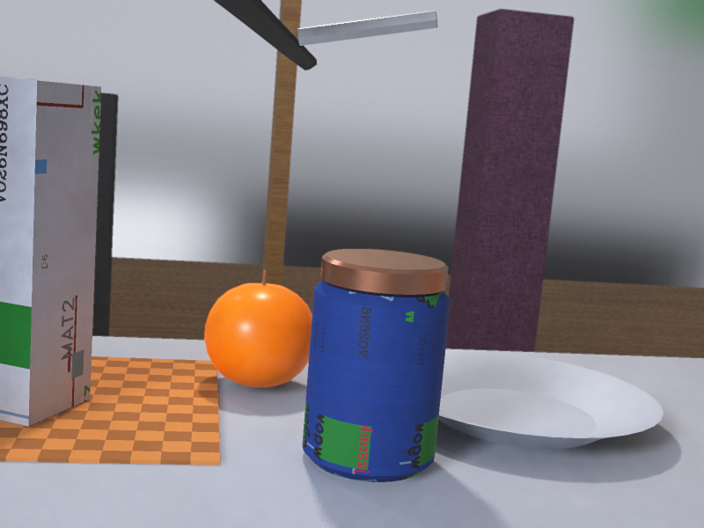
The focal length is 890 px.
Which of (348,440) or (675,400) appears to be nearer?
(348,440)

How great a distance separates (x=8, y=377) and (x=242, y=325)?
0.495 feet

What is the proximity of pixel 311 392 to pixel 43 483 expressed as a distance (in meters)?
0.147

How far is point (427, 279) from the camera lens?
477 millimetres

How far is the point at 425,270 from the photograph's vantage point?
47.7 cm

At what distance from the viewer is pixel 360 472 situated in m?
0.484

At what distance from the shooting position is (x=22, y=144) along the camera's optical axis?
19.61 inches

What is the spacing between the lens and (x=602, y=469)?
1.764 ft

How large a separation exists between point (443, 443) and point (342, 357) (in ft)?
0.390

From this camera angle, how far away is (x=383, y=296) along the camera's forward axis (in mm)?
473

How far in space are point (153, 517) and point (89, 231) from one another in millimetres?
200

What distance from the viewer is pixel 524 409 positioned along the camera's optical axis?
2.059ft

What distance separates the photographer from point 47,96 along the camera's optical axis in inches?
19.65

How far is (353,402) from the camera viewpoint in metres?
0.479

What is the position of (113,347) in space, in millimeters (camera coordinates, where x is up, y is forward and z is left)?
(-66, 713, 191)

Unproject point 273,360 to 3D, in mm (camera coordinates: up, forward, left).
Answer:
(-65, 602, 53)

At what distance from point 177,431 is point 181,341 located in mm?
220

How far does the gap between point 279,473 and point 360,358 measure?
0.081 m

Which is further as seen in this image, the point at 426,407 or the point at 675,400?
the point at 675,400

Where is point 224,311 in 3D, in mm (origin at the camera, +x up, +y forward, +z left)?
(-33, 608, 87)
